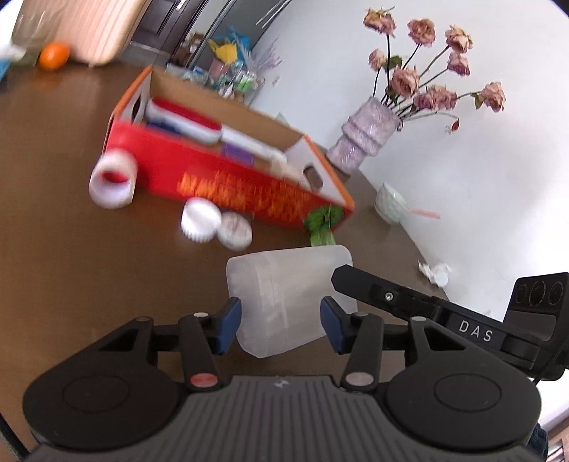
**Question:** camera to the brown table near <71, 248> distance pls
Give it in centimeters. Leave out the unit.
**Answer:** 15.9

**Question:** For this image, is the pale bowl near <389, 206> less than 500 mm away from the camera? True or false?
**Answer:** False

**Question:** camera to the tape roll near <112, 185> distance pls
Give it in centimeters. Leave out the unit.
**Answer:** 21.7

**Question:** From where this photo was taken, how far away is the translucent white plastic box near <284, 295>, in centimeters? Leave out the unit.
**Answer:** 15.8

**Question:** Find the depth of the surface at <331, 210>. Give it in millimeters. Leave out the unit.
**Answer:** 349

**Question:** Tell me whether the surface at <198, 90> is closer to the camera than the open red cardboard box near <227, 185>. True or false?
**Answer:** False

